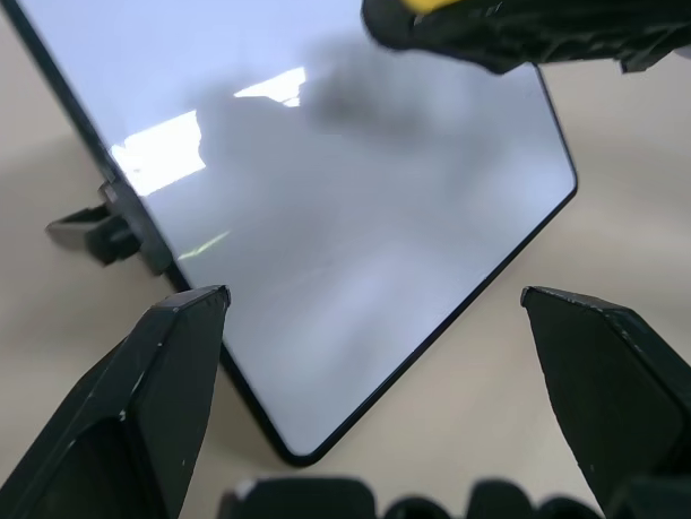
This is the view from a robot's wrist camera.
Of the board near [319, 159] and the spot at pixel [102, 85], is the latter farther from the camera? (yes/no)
no
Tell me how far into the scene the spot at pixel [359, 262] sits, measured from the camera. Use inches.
I'd say 7.5 in.
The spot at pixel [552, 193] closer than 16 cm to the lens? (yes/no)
no
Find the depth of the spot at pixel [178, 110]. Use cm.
Roughly 15.0 cm.
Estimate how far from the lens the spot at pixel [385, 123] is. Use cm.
It's roughly 20.2 cm from the lens.
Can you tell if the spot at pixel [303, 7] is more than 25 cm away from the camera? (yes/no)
no
